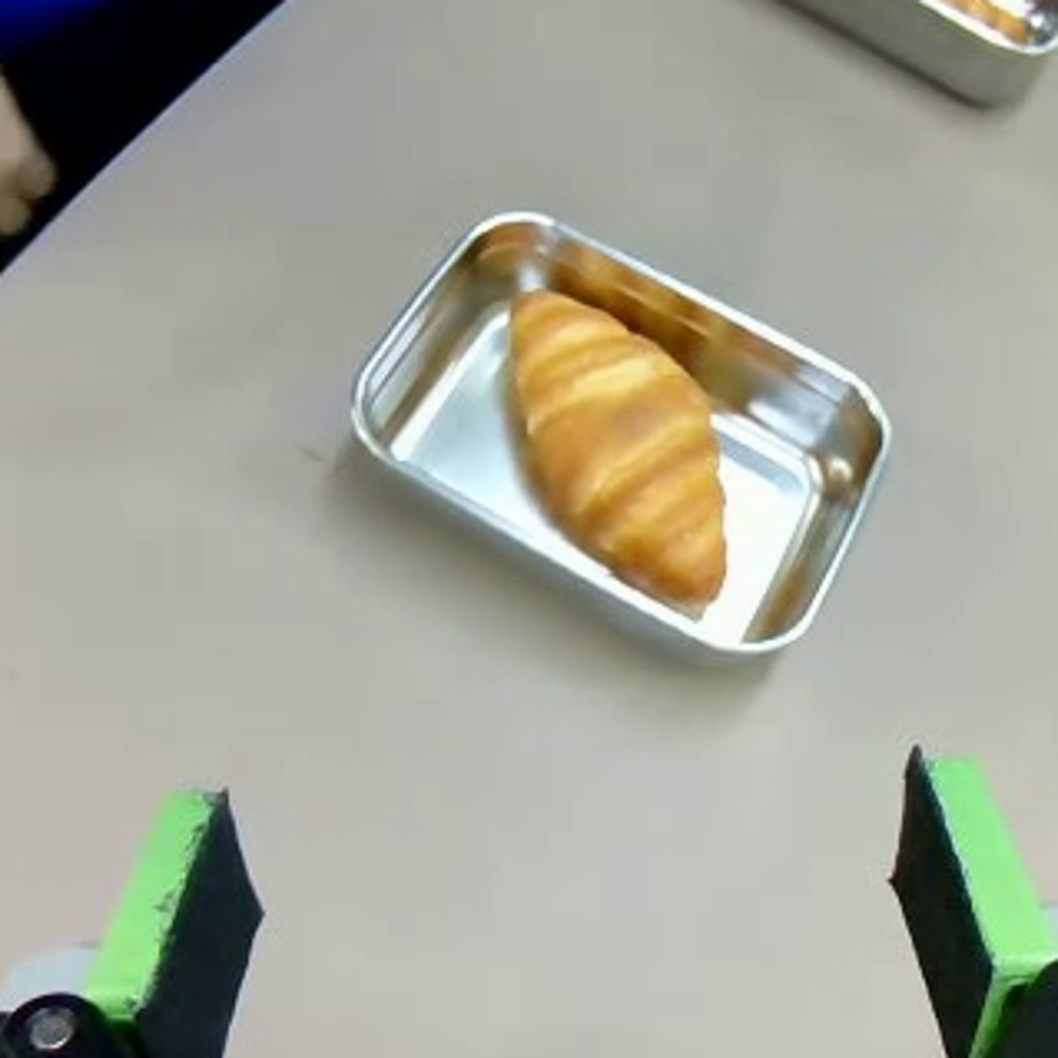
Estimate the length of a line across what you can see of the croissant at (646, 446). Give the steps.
Actual span: about 7.2 cm
Edge pixels: (525, 457), (714, 440)
Span in pixels = sqrt((714 - 525)^2 + (457 - 440)^2) = 190 px
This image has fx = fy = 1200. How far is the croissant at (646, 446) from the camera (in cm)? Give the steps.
Depth = focal length * actual span / span in pixels = 1200 * 7.2 / 190 = 45.5 cm
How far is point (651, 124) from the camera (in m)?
0.58
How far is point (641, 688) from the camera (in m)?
0.45
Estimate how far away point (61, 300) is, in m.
0.49
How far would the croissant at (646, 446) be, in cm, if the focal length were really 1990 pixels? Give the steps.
Depth = focal length * actual span / span in pixels = 1990 * 7.2 / 190 = 75.4 cm
